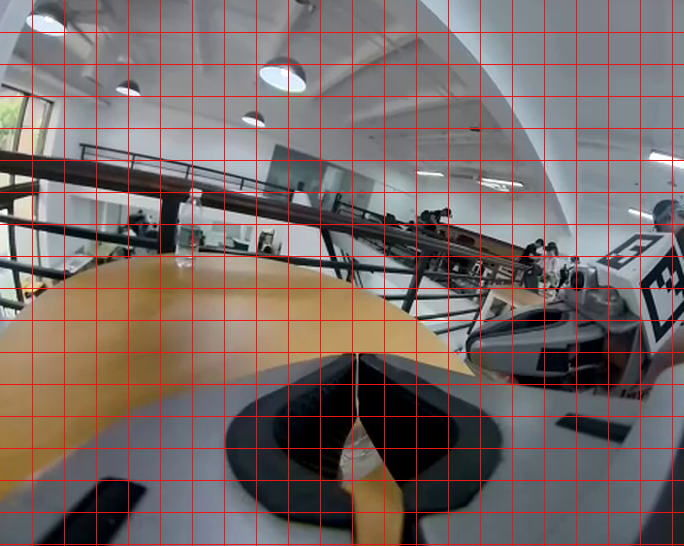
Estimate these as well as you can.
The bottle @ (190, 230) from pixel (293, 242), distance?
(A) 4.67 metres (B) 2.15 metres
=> (A) 4.67 metres
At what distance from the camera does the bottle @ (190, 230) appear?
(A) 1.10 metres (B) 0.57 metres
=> (B) 0.57 metres
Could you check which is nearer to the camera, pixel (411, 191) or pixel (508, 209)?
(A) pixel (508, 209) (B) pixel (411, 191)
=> (A) pixel (508, 209)
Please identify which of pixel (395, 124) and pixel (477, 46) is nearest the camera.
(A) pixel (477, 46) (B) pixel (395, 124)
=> (A) pixel (477, 46)
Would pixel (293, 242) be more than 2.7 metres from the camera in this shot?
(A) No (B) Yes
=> (B) Yes
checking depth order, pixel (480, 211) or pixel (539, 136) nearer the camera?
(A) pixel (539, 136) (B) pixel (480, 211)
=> (A) pixel (539, 136)
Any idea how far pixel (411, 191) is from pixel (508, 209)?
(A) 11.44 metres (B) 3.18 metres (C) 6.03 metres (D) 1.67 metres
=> (B) 3.18 metres
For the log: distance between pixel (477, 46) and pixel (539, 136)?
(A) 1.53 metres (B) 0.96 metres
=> (A) 1.53 metres
